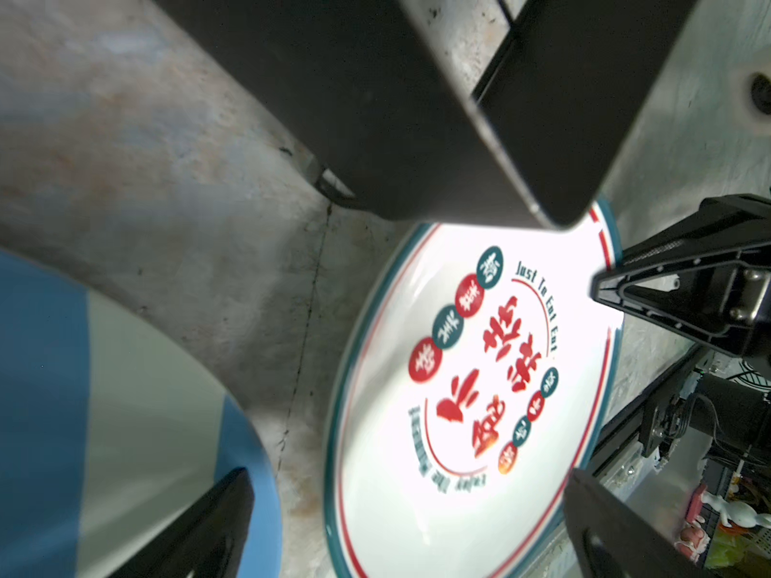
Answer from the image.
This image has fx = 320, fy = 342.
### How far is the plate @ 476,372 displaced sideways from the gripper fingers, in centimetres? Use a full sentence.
The lateral move that lines the hand up with the plate @ 476,372 is 3.3 cm to the right.

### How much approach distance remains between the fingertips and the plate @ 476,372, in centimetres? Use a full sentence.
Looking down the gripper's axis, the fingertips are behind the plate @ 476,372 by 6.0 cm.

